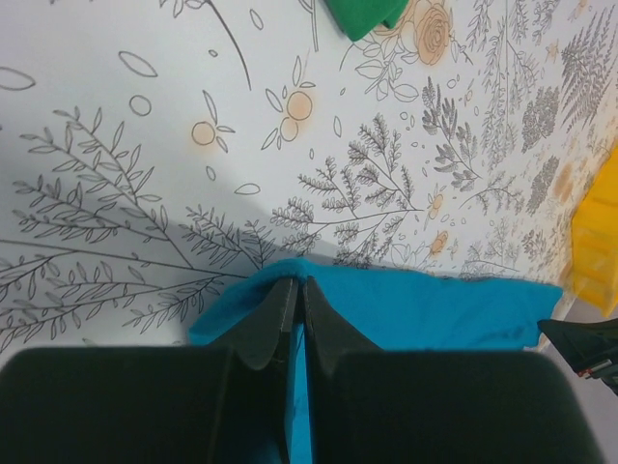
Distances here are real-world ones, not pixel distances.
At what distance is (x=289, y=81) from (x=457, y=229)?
0.20 meters

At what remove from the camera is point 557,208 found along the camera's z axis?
0.44 metres

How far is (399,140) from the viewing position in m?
0.20

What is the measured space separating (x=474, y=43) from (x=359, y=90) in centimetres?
9.3

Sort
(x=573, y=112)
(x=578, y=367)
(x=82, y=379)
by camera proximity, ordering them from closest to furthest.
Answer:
(x=82, y=379) → (x=573, y=112) → (x=578, y=367)

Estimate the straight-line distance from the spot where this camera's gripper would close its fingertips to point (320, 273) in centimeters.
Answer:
4.4

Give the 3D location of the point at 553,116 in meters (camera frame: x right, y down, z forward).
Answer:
(0.219, -0.103, 0.324)

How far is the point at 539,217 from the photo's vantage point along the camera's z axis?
1.332 feet

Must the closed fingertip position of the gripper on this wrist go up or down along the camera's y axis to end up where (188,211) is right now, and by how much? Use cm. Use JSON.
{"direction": "up", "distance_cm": 2.7}

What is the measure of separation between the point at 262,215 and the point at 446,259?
0.19 meters

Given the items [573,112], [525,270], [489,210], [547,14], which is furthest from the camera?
[525,270]

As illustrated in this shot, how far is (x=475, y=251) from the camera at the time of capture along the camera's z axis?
326mm

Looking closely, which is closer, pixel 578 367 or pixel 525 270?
pixel 525 270

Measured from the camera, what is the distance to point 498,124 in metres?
0.27

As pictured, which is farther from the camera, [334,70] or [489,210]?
[489,210]

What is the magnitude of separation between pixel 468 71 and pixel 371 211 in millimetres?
100

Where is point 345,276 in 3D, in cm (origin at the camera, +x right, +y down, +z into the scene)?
(2.4, 2.3, 20.7)

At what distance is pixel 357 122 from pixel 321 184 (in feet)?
0.11

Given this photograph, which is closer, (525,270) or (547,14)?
(547,14)

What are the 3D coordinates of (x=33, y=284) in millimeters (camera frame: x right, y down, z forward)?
(-81, 15, 113)

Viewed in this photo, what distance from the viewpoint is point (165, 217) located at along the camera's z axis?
13.2 cm

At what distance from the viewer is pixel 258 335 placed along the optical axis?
0.09 m

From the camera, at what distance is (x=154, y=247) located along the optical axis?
0.439 ft

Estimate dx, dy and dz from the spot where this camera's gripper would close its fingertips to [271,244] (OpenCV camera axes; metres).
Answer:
(-0.012, -0.014, 0.020)

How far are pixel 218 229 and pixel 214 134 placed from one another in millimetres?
37

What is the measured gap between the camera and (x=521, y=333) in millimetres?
531

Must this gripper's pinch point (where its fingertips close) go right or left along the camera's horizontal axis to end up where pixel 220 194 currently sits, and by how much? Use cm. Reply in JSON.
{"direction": "left", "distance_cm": 2.9}
